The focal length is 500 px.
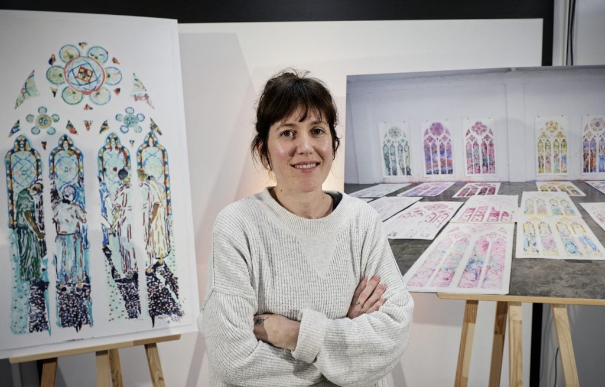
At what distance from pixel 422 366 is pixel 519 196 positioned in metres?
1.33

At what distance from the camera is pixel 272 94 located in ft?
5.49

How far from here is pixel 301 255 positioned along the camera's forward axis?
1666 millimetres

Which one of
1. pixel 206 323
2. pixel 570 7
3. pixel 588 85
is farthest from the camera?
pixel 570 7

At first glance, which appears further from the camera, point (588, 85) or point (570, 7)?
point (570, 7)

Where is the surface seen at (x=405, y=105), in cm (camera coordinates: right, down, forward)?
(46, -39, 221)

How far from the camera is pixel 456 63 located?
2.65 m

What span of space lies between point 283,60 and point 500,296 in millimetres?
1660

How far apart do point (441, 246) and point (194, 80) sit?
1614 millimetres

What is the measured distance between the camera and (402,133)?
7.27 ft

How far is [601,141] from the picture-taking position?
1.99 metres

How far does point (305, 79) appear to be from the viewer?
1.67 metres

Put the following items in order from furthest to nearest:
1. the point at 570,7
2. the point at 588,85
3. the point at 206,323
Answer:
1. the point at 570,7
2. the point at 588,85
3. the point at 206,323

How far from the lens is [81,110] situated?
2.06 meters

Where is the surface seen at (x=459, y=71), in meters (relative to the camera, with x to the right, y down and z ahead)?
(0.68, -0.53, 2.14)

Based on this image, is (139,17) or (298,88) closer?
(298,88)

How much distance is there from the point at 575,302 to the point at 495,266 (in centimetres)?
32

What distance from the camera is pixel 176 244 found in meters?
2.17

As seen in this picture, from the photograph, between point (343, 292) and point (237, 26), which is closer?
point (343, 292)

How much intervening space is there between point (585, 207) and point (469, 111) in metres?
0.61

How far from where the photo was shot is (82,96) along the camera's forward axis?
2.06 meters

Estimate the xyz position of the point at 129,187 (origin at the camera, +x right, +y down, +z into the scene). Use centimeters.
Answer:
(-73, -3, 210)

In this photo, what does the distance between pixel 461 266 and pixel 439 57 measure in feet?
3.84
